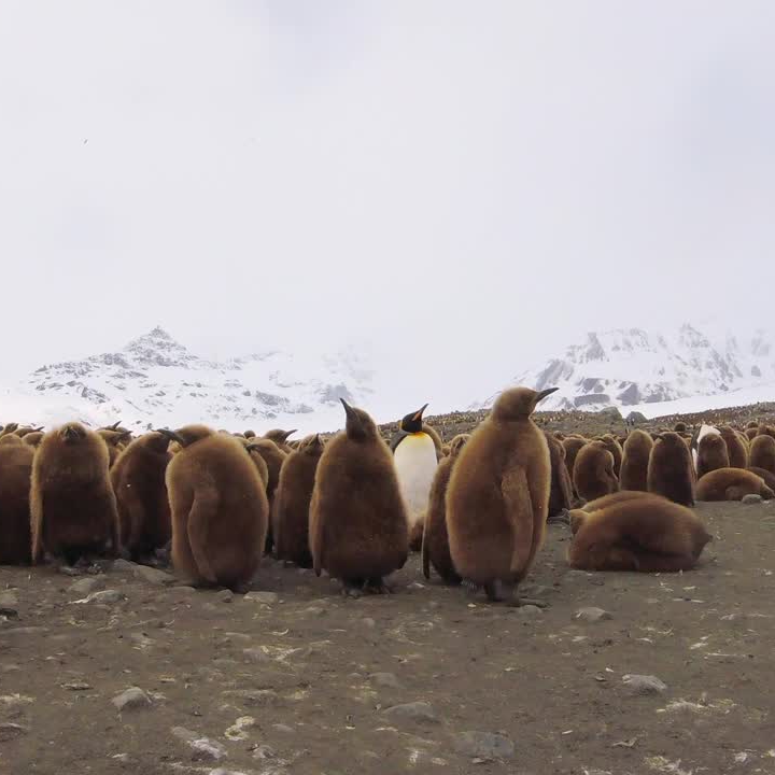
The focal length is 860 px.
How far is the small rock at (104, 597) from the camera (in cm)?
609.4
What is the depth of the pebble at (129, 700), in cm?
395.9
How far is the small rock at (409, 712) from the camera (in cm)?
408.6
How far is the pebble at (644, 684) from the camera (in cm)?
446.5
